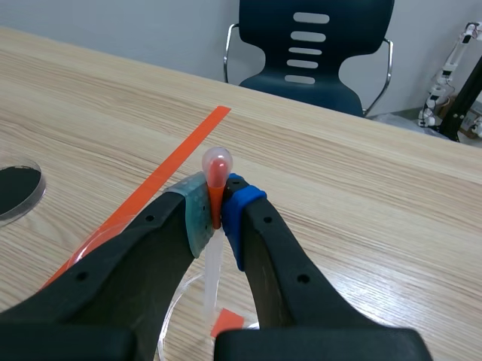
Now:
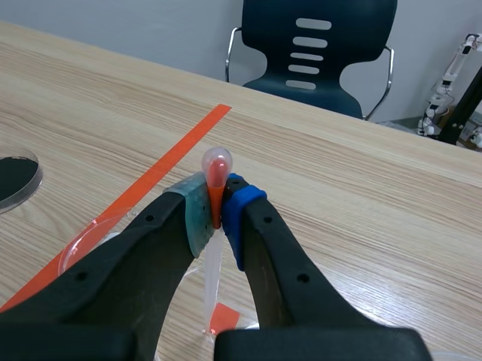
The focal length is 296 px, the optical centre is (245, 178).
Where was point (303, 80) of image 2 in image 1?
[301, 74]
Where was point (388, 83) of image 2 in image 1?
[388, 75]
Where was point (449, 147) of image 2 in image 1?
[449, 144]
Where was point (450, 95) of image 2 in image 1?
[451, 85]
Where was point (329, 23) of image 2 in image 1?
[327, 17]
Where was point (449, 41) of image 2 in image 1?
[449, 31]
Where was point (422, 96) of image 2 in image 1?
[423, 87]
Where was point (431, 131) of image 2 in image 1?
[432, 122]
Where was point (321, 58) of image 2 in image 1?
[320, 52]
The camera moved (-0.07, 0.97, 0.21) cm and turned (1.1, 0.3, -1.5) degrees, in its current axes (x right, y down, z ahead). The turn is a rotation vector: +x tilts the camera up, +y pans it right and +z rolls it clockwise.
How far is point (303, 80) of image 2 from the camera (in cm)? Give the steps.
Same point in image 1: (301, 74)
Lens distortion: small
Corrected for the turn = (301, 74) rotated by (-1.1, -0.3, 1.5) degrees = (302, 82)
Parallax in y = 82 − 80 = 2 px, too small to triangulate
Depth by eye ≈ 105.9 cm
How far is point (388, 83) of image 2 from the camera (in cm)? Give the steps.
Same point in image 1: (388, 75)
Lens distortion: small
Corrected for the turn = (388, 75) rotated by (-1.1, -0.3, 1.5) degrees = (388, 85)
Parallax in y = 85 − 83 = 2 px, too small to triangulate
Depth by eye ≈ 92.8 cm
